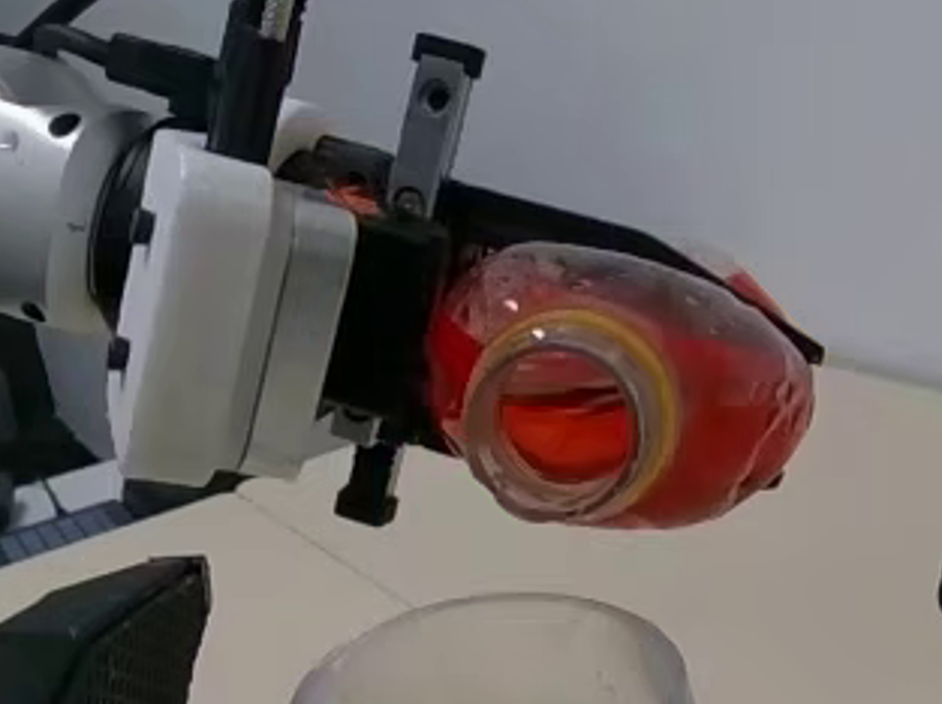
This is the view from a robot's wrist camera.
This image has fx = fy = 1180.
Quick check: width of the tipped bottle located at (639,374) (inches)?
Width-wise, the tipped bottle located at (639,374) comes in at 1.8 inches.
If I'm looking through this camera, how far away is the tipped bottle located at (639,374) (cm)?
From where the picture was taken, the tipped bottle located at (639,374) is about 18.1 centimeters away.
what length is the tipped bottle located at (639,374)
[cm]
End to end, the tipped bottle located at (639,374) spans about 6.8 centimeters.
